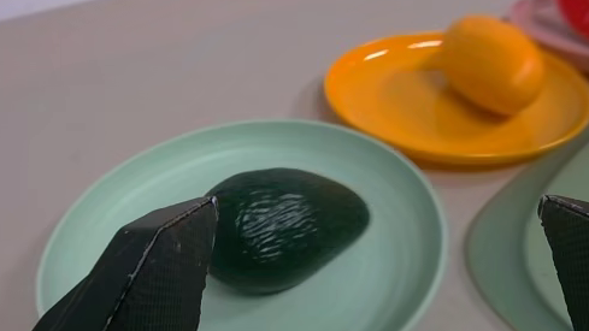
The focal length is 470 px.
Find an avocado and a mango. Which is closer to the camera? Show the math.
Avocado: pixel (284, 225), depth: about 19.9 cm
Mango: pixel (493, 61), depth: about 30.6 cm
Comparison: 19.9 < 30.6
Closer: avocado
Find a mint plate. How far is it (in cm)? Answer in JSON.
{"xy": [348, 302], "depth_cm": 20.3}
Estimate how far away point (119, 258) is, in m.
0.069
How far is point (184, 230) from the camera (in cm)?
8.5
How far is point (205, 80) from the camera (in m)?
0.382
